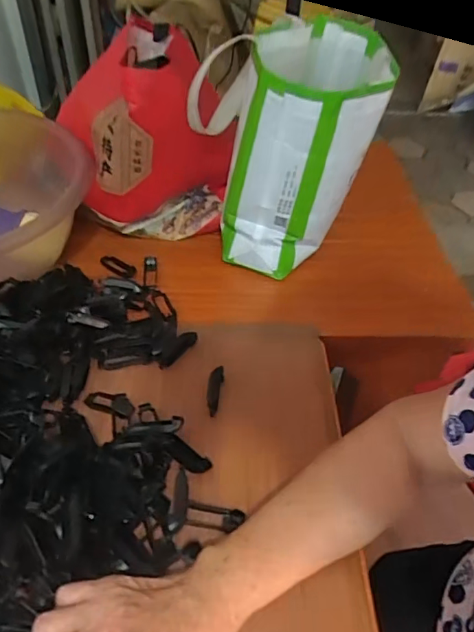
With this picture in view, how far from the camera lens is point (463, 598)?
0.468m

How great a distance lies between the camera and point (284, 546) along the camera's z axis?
14.87 inches

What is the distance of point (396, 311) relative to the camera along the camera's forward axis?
644 millimetres

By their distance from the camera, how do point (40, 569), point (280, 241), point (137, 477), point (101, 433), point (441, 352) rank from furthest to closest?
point (441, 352) → point (280, 241) → point (101, 433) → point (137, 477) → point (40, 569)

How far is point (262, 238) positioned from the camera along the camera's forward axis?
65.0 centimetres

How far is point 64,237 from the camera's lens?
624mm

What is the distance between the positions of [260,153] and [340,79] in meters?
0.346

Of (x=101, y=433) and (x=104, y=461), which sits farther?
(x=101, y=433)

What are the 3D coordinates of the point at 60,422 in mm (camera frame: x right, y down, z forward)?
(-163, 98, 470)

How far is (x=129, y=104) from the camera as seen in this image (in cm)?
53.4

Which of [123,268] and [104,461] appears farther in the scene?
[123,268]

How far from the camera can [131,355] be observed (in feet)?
1.789

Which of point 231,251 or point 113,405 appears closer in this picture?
point 113,405

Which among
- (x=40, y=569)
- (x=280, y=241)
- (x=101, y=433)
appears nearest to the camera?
(x=40, y=569)

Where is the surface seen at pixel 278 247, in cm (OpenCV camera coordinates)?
(5.4, -8.9, 65.8)

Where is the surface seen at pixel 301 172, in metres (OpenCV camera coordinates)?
(0.074, -0.165, 0.584)

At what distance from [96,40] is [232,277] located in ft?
4.402

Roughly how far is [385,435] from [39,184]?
59.3 cm

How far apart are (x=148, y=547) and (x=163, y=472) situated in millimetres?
61

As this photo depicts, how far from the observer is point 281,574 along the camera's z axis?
1.216 ft

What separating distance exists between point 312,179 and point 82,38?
137.9 centimetres

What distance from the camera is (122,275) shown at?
2.145 ft

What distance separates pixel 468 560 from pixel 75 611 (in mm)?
388
